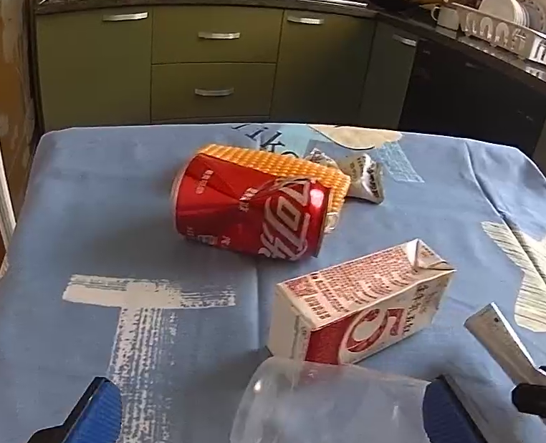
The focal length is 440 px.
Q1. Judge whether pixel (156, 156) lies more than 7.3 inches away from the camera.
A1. Yes.

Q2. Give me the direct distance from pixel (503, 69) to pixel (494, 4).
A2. Close to 22.8 inches.

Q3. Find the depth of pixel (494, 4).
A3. Close to 55.6 inches.

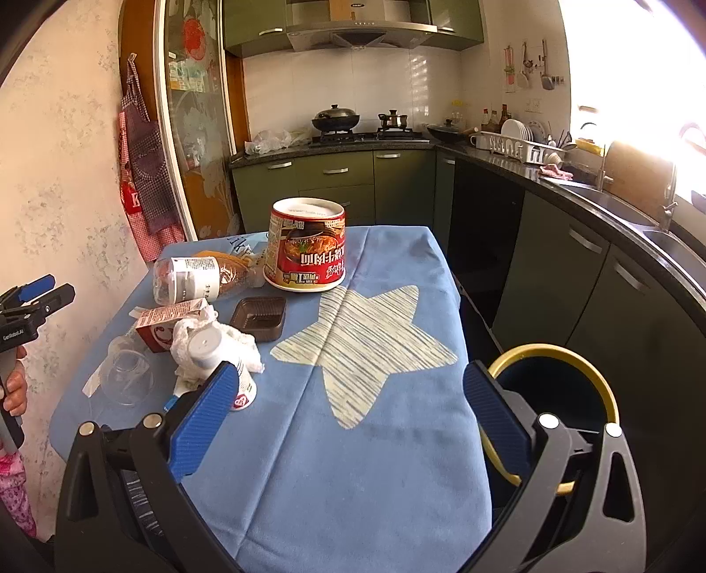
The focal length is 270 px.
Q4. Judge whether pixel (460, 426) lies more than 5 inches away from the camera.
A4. Yes.

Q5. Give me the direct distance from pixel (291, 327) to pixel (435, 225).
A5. Close to 62.1 inches.

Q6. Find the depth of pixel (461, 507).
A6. Close to 5.9 inches.

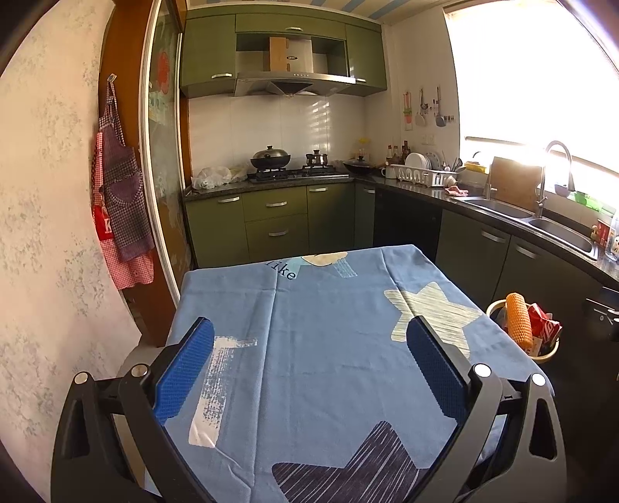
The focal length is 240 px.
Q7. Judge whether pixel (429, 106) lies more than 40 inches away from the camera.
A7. Yes.

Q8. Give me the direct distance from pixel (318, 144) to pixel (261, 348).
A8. Close to 81.9 inches.

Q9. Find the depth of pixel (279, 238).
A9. Close to 68.4 inches.

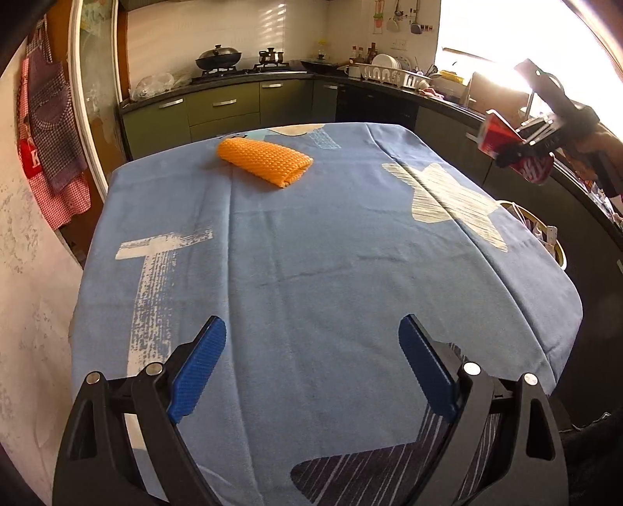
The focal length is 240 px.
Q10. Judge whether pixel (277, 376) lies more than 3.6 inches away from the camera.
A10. Yes.

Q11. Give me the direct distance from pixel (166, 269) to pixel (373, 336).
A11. Close to 7.2 inches.

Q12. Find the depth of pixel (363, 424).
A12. Close to 4.5 inches.

